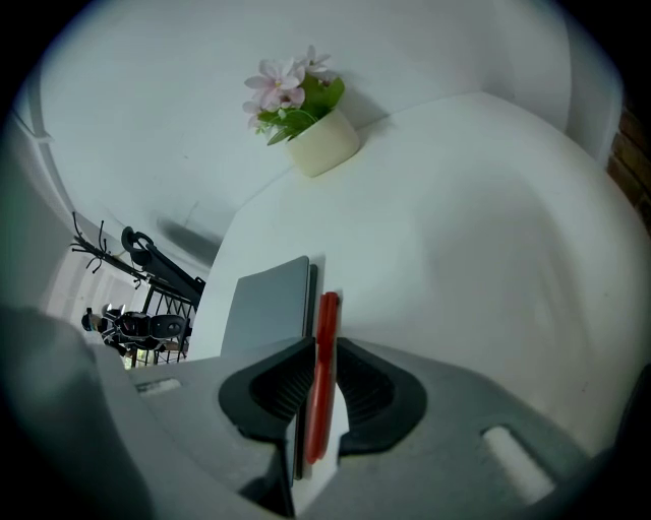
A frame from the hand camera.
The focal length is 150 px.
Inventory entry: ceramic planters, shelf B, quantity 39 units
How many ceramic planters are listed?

The entry lists 39 units.

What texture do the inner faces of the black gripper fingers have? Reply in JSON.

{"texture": "ridged"}

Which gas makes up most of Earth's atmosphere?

Nitrogen makes up most of Earth's atmosphere.

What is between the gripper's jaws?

A slim red object that looks like a pen is between the jaws.

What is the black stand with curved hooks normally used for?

It is normally used for hanging coats, hats or bags.

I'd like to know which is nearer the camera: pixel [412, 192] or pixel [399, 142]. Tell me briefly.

Pixel [412, 192], I think.

